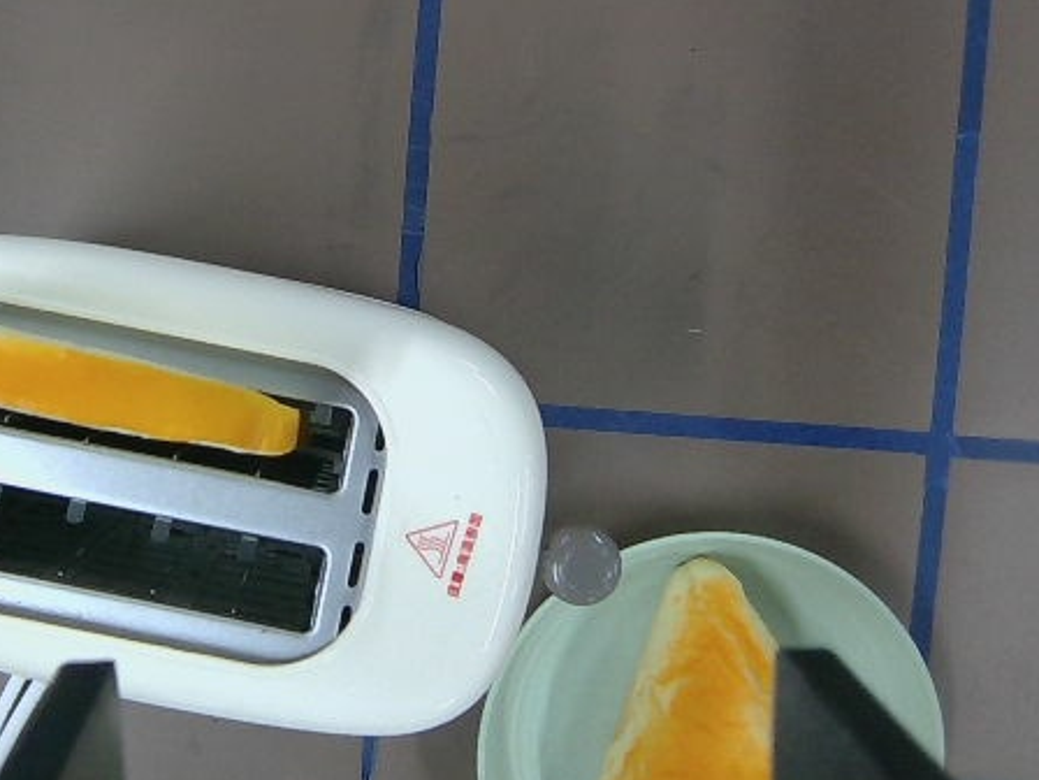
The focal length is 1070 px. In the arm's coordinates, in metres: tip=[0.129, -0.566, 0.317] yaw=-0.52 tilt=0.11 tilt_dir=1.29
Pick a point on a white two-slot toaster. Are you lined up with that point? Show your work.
White two-slot toaster: pixel (337, 588)
Where the gripper would land: (417, 496)
Error right in the picture ≈ -0.024 m
Error up in the picture ≈ -0.028 m
Picture right, in the arm's axes = (cos(yaw), sin(yaw)) = (cos(-0.52), sin(-0.52)) = (0.868, -0.497)
Picture up, in the arm's axes = (-sin(yaw), cos(yaw)) = (0.497, 0.868)
Move = error right × picture right + error up × picture up = -0.024 × (0.868, -0.497) + (-0.028) × (0.497, 0.868) = (-0.035, -0.012) m
Goal = tip + move = (0.129, -0.566) + (-0.035, -0.012) = (0.094, -0.578) m
Distance to move = √((-0.035)² + (-0.012)²) = 0.037 m
Lined up (within 0.02 m)? 0.037 ≥ 0.02, so no
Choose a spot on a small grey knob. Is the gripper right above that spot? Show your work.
Small grey knob: pixel (578, 560)
Where the gripper would land: (417, 496)
Error right in the picture ≈ 0.049 m
Error up in the picture ≈ -0.023 m
Picture right, in the arm's axes = (cos(yaw), sin(yaw)) = (cos(-0.52), sin(-0.52)) = (0.868, -0.497)
Picture up, in the arm's axes = (-sin(yaw), cos(yaw)) = (0.497, 0.868)
Move = error right × picture right + error up × picture up = 0.049 × (0.868, -0.497) + (-0.023) × (0.497, 0.868) = (0.031, -0.044) m
Goal = tip + move = (0.129, -0.566) + (0.031, -0.044) = (0.160, -0.610) m
Distance to move = √(0.031² + (-0.044)²) = 0.054 m
Lined up (within 0.02 m)? 0.054 ≥ 0.02, so no
